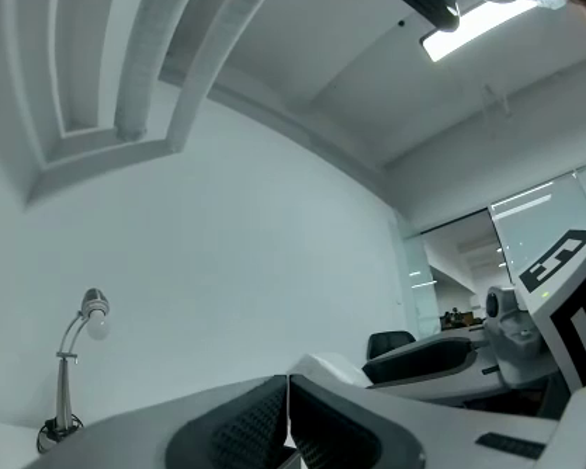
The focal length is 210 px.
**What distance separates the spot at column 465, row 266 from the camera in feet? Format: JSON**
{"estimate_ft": 17.1}

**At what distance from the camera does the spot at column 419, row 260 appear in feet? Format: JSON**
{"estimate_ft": 7.1}

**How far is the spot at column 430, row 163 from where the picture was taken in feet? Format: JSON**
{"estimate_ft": 8.6}

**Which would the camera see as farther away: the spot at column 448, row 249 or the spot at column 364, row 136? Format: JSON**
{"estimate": "spot at column 448, row 249"}

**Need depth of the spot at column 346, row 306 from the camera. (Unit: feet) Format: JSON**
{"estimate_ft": 3.9}

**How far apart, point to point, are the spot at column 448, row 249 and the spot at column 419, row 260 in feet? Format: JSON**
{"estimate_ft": 10.1}

